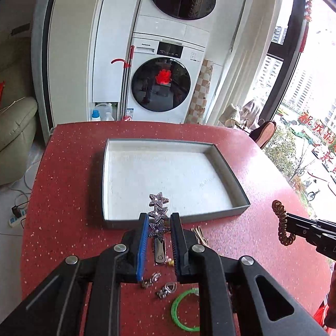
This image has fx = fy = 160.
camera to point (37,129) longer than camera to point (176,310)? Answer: yes
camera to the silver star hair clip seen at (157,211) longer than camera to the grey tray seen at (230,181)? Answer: no
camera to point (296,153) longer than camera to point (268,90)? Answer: yes
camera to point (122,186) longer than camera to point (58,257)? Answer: yes
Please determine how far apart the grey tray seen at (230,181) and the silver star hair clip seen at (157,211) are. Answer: about 29.0 centimeters
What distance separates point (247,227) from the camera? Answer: about 30.5 centimeters
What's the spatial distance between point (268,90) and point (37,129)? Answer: about 197.0 centimeters
